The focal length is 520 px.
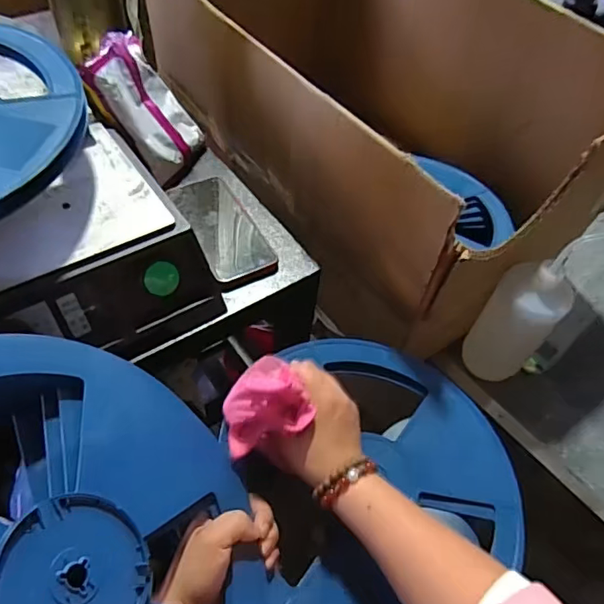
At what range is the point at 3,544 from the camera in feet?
0.904

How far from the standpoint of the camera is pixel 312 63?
116.4 cm

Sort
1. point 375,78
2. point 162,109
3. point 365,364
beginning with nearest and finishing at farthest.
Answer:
1. point 365,364
2. point 162,109
3. point 375,78

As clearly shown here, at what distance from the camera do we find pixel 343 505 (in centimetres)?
42.0

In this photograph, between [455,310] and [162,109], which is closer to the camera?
[162,109]

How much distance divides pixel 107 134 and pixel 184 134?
0.120 metres

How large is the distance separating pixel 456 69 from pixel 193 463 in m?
0.889

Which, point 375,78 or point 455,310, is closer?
point 455,310

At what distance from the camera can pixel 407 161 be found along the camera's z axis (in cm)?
53.6

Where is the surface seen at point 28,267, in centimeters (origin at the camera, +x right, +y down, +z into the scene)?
(-23.8, -2.8, 44.8)

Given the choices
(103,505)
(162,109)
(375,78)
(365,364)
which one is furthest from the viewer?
(375,78)

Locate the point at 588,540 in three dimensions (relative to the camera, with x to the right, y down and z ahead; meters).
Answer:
(0.571, 0.482, 1.014)

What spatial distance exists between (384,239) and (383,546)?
1.145ft

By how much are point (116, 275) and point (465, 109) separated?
0.803 m

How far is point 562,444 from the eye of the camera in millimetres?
722

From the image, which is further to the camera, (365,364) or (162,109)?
(162,109)

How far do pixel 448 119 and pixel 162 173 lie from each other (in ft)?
2.173

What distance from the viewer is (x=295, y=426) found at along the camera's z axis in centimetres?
43.3

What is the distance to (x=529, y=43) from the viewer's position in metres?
0.858

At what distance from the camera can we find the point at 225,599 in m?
0.383

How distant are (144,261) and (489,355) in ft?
1.682

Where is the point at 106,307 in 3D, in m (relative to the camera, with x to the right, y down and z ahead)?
(-0.183, 0.008, 0.478)

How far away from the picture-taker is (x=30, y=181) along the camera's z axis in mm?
419
